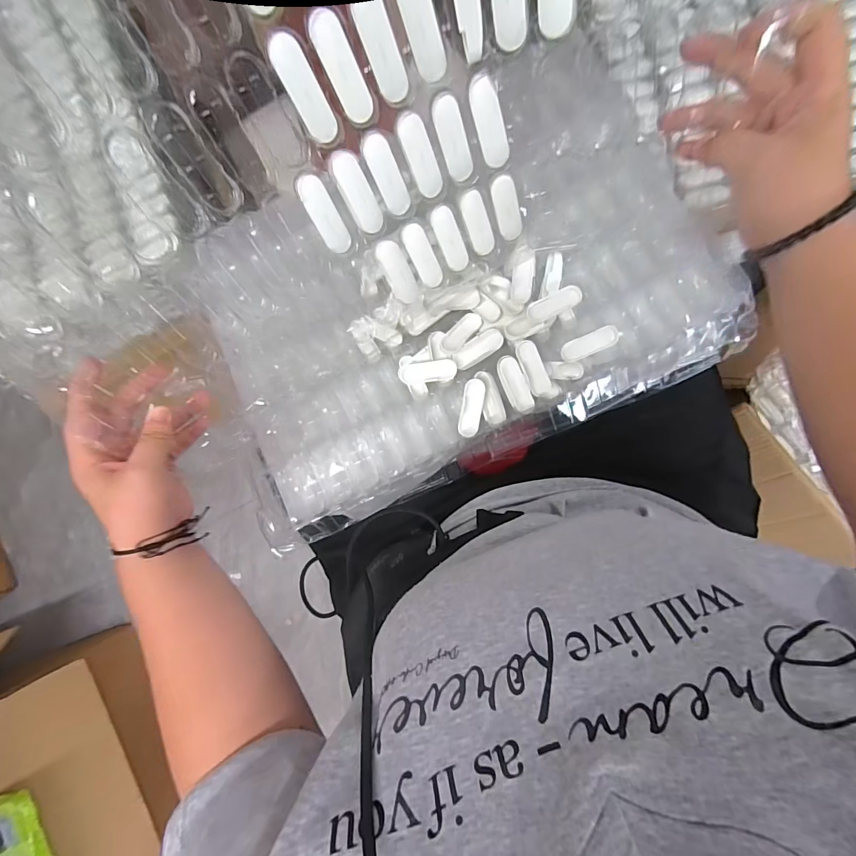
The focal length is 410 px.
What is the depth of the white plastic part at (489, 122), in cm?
33.9
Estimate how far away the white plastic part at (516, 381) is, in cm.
46.4
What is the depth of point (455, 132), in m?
0.344
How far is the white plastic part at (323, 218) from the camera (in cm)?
35.0
